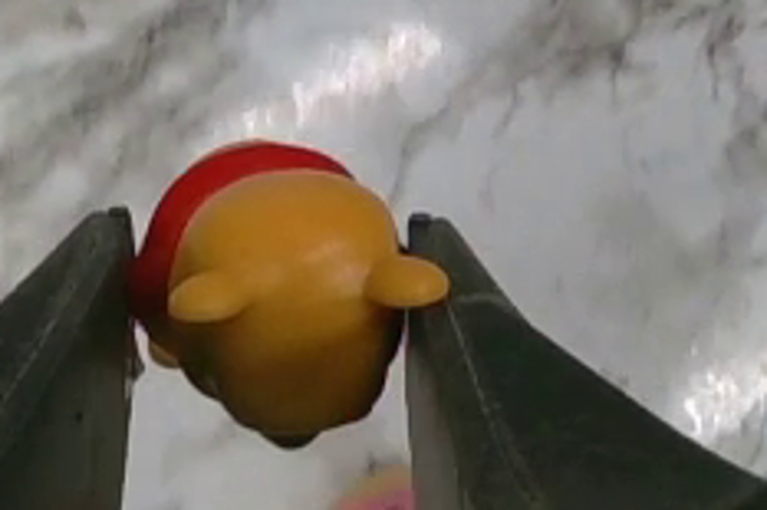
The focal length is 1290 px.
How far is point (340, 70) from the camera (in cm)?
37.2
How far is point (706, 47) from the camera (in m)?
0.390
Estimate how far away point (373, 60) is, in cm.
37.4
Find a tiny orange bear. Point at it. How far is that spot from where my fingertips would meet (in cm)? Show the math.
Where the fingertips would meet: at (272, 248), depth ≈ 14.9 cm
Tiny orange bear: at (278, 284), depth ≈ 11.9 cm
Forward = object depth - fingertip depth = 11.9 - 14.9 = -3.0 cm
Right of the fingertips ≈ 0.2 cm
Down from the fingertips ≈ 0.0 cm
Total distance = √(forward² + right² + down²) = √((-3.0)² + 0.2² + 0.0²) = 3.0 cm
